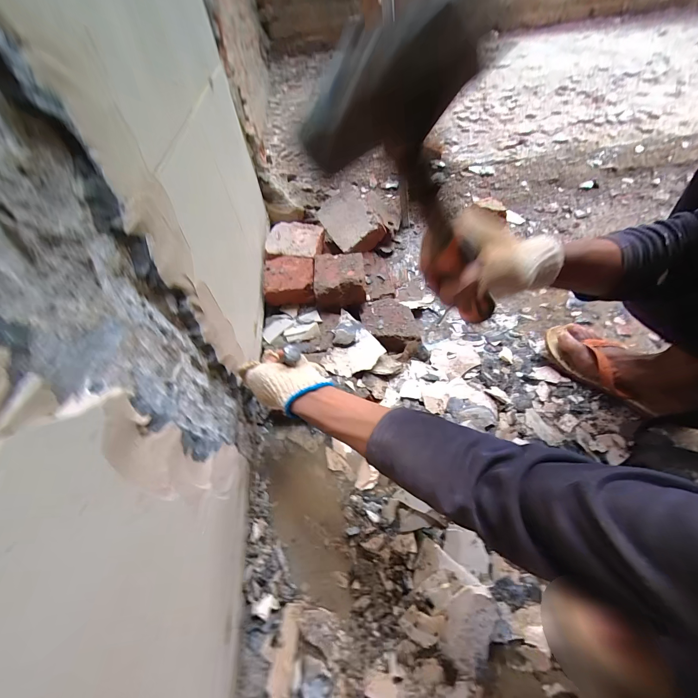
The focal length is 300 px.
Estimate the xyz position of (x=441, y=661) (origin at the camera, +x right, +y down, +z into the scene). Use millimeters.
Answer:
(102, 342, 333)

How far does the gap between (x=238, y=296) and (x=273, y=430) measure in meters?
0.27

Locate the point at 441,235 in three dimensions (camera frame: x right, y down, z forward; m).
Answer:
(0.067, -0.082, 0.219)

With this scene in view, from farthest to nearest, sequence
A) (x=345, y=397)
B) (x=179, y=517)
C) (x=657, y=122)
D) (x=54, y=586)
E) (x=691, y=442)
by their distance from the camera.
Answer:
1. (x=657, y=122)
2. (x=691, y=442)
3. (x=345, y=397)
4. (x=179, y=517)
5. (x=54, y=586)

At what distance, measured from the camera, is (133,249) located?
27.0 centimetres

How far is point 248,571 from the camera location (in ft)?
1.32

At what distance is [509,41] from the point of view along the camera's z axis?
177.8 centimetres

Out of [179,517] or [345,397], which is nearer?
[179,517]

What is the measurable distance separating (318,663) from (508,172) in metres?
1.18

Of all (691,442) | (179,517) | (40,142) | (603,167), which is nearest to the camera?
(40,142)

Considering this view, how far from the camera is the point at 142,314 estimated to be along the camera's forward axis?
0.902 feet

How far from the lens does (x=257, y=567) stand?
408 millimetres

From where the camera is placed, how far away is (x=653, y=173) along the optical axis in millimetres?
862

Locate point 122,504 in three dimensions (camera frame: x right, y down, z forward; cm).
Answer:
(-15.1, 10.4, 20.3)

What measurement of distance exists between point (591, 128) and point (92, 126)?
1.38m

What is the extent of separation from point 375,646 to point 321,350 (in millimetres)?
417

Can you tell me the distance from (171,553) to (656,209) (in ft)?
3.96

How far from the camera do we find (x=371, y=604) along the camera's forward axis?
0.38m

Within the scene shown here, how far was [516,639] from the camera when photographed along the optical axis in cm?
35.6

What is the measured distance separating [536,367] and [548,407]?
0.259 feet

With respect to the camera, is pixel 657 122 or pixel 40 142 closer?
pixel 40 142

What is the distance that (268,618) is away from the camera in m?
0.38

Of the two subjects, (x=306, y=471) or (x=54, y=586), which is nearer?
(x=54, y=586)
